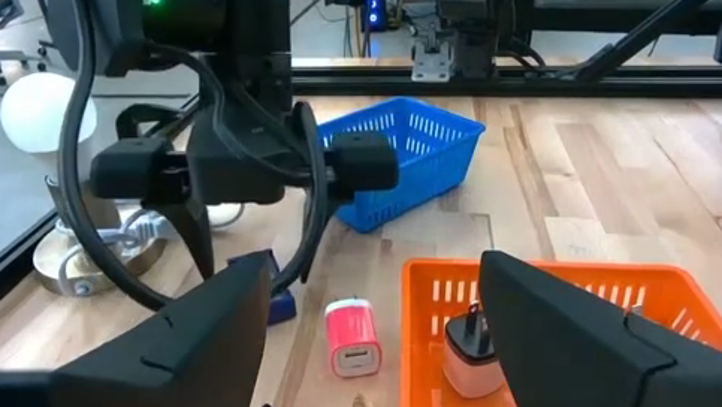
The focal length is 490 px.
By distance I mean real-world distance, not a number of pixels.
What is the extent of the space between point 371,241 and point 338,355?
0.13 metres

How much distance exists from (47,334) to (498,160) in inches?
16.45

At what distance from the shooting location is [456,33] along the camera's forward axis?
0.63 m

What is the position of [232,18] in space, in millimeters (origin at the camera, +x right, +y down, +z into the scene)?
(-68, -97, 248)

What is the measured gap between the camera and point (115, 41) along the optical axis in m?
0.19

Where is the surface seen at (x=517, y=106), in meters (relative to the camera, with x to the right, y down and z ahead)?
(0.197, -0.122, 0.616)

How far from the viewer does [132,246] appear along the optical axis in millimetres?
356

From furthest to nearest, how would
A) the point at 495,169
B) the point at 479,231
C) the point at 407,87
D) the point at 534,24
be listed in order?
the point at 534,24
the point at 407,87
the point at 495,169
the point at 479,231

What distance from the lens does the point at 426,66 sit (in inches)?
27.11

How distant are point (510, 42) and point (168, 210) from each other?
21.50 inches

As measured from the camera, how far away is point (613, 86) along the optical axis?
2.047 feet

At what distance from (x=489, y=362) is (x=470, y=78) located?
475mm

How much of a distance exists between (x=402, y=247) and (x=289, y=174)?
17.6cm

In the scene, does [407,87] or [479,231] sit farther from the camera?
[407,87]

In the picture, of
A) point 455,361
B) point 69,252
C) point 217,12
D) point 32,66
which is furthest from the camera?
point 32,66

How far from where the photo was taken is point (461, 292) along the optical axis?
11.21 inches

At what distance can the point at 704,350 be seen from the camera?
0.217 feet

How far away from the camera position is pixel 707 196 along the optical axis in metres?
0.43

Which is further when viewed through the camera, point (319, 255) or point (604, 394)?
point (319, 255)

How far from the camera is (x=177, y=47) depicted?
8.96 inches

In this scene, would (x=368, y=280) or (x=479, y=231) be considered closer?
(x=368, y=280)

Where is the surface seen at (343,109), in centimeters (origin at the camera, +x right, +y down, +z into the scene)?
(-2.4, -12.3, 63.4)

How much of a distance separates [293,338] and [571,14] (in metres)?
0.81
